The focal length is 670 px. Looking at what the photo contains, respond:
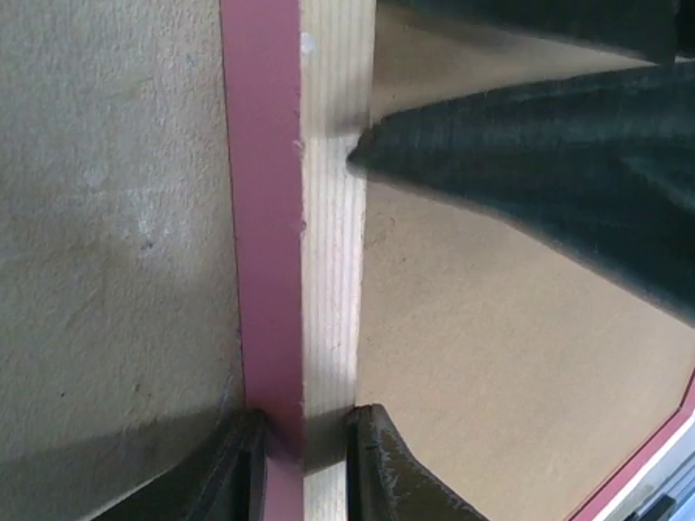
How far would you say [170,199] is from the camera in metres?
0.115

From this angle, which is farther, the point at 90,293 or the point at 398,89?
the point at 398,89

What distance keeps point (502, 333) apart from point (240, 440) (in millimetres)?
129

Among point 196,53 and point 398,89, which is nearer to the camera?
point 196,53

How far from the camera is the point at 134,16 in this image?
0.100 metres

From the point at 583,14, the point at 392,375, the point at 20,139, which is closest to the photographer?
the point at 20,139

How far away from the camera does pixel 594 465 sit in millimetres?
350

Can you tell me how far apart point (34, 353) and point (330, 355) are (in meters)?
0.057

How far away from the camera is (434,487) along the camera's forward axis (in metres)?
0.094

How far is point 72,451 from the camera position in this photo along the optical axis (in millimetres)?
120

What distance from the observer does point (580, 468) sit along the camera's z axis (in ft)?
1.108

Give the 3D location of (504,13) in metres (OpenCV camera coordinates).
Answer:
(0.027, -0.043, 0.119)

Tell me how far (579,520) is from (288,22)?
336 millimetres

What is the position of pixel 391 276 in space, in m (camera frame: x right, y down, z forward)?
(0.011, 0.004, 0.167)

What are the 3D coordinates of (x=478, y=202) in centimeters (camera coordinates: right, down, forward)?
(2.1, -0.9, 10.7)

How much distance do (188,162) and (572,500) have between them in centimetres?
30.9

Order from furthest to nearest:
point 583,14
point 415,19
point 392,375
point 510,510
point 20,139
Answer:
point 510,510
point 392,375
point 415,19
point 583,14
point 20,139

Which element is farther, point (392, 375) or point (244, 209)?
point (392, 375)

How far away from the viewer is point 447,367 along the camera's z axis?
8.06 inches

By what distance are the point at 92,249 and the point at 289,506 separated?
0.079 metres

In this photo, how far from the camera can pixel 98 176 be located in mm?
105

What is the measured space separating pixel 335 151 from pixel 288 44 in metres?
0.021

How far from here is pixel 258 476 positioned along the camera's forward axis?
128 millimetres
